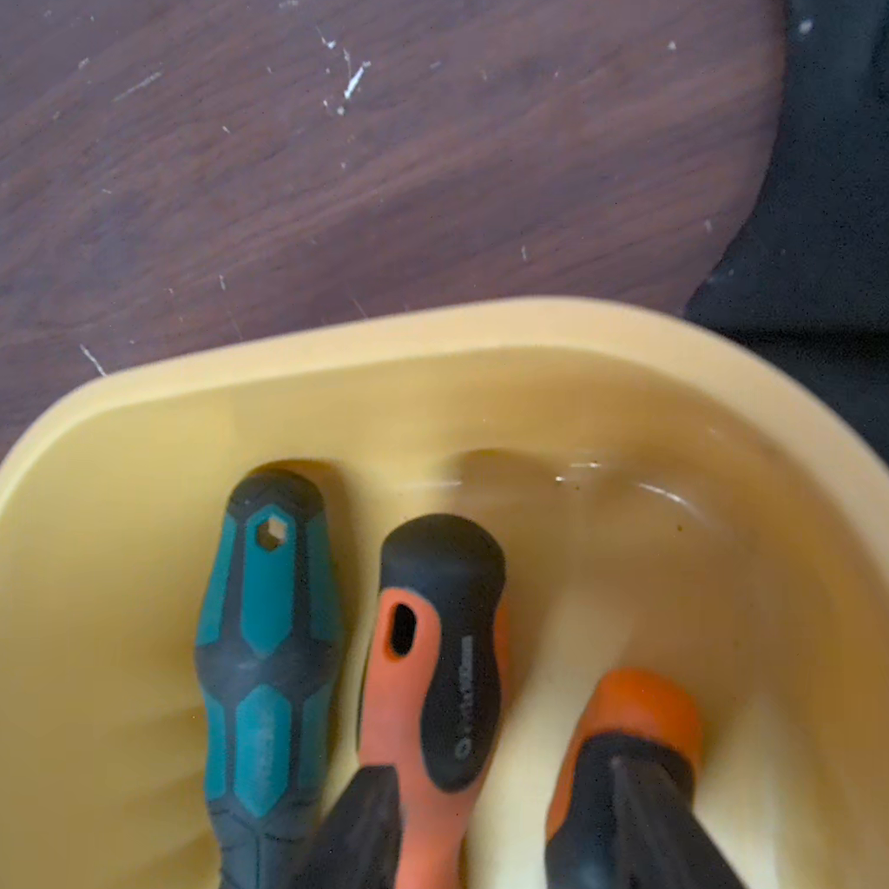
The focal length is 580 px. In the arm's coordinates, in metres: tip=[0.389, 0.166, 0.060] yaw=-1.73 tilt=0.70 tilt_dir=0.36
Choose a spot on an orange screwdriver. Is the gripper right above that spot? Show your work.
Orange screwdriver: at (434, 690)
Where the gripper would land: (554, 756)
Offset right in the image: about -0.020 m
Offset up in the image: about 0.012 m
Image right, in the arm's axes = (cos(yaw), sin(yaw)) = (cos(-1.73), sin(-1.73)) = (-0.159, -0.987)
Image up, in the arm's axes = (-sin(yaw), cos(yaw)) = (0.987, -0.159)
Move = offset right * image right + offset up * image up = -0.020 * (-0.159, -0.987) + 0.012 * (0.987, -0.159) = (0.015, 0.018) m
New position = tip + move = (0.389, 0.166) + (0.015, 0.018) = (0.404, 0.184) m
Length of the move = sqrt(0.015^2 + 0.018^2) = 0.023 m
Lined up (within 0.02 m)? 0.023 >= 0.02, so no
